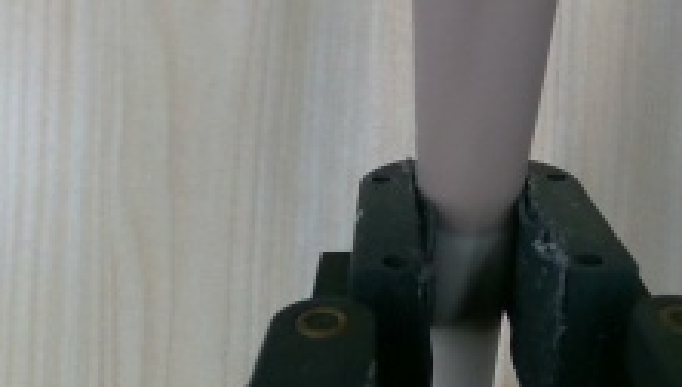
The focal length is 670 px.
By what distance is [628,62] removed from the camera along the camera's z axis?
0.540ft

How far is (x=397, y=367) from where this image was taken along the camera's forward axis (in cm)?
7.9

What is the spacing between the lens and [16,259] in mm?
226

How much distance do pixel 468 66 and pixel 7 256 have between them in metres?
0.201

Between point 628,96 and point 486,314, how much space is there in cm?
9.3

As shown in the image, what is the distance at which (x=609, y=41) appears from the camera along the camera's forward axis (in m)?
0.166

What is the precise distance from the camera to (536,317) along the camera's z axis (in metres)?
0.084

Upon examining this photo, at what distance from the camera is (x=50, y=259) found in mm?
222

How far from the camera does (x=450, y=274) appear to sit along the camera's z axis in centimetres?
9.6

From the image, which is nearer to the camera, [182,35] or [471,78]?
[471,78]

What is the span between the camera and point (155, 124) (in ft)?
0.686

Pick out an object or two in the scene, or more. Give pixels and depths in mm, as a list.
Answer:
- utensil handle (493, 16): 64 mm

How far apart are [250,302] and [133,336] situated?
0.134 ft

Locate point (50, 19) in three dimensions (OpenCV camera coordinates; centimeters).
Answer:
(-9.2, -5.6, 22.1)

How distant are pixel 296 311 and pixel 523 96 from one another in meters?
0.035

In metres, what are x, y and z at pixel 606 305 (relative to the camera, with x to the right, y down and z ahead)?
(0.031, 0.013, 0.074)

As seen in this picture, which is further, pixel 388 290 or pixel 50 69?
pixel 50 69

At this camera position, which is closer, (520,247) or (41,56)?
(520,247)
